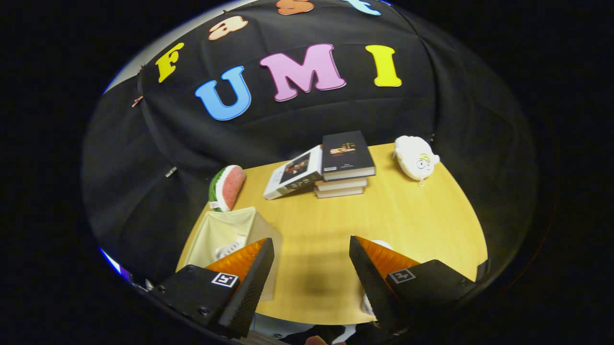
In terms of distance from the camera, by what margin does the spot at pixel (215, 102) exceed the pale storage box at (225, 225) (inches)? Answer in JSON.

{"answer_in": 8.8}

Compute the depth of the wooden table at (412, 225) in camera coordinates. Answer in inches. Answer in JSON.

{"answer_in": 14.1}

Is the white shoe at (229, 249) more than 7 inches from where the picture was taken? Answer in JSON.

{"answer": true}

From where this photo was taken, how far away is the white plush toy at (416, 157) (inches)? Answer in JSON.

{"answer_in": 17.3}

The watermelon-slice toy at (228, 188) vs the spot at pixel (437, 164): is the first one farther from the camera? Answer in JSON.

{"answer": true}

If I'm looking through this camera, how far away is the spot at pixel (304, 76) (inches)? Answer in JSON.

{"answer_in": 23.3}

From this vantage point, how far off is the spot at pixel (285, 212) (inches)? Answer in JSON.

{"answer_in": 21.6}

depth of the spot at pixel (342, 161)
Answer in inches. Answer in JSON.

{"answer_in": 19.4}

